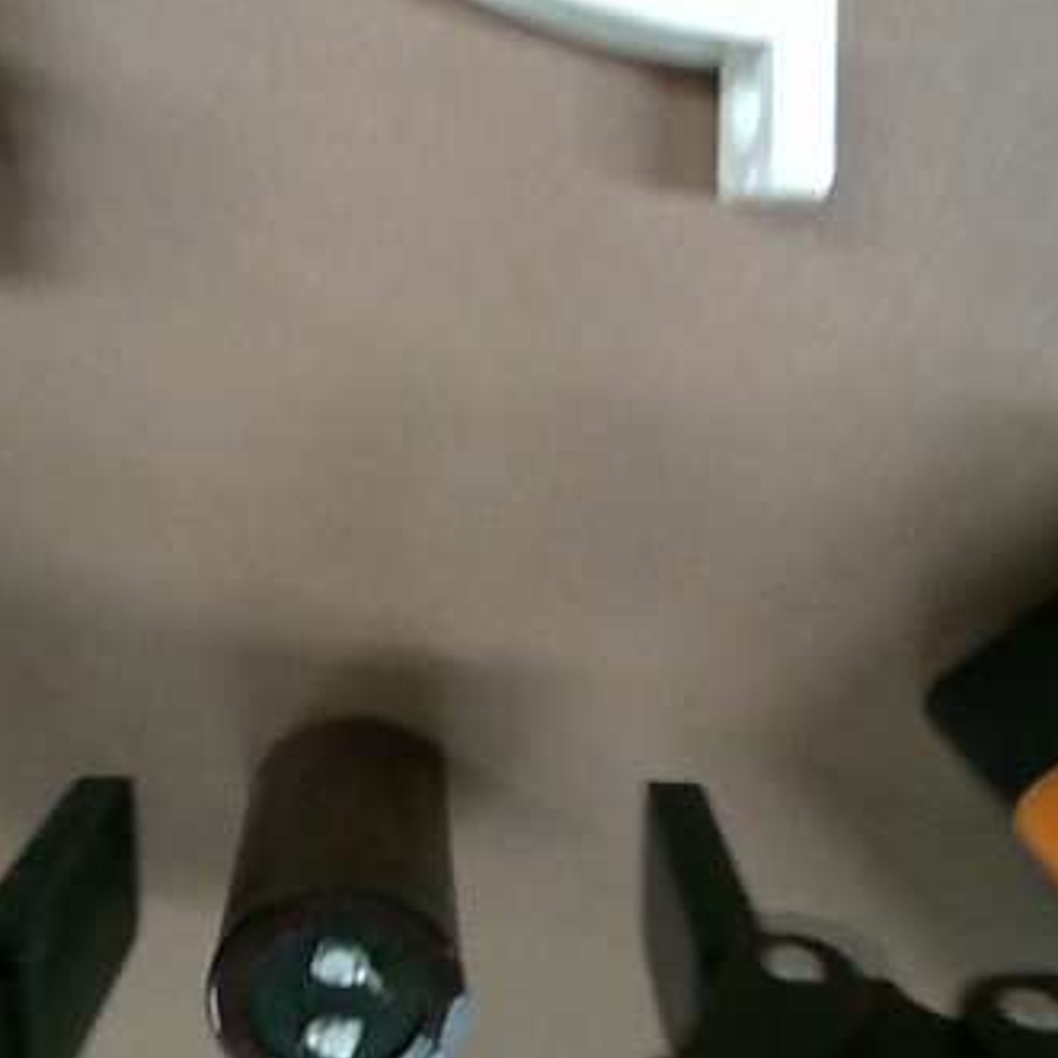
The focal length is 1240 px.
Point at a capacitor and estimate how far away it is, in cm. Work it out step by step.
Location: (337, 992)
Endpoints: (225, 915), (455, 915)
Span in the image = 455 - 225 = 230 px
Real span ~ 2.6 cm
Depth = focal length * real span / span in the image = 1240 * 2.6 / 230 = 14.0 cm
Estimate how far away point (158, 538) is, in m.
0.171
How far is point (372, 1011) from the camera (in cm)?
13.5
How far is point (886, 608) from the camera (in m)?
0.179
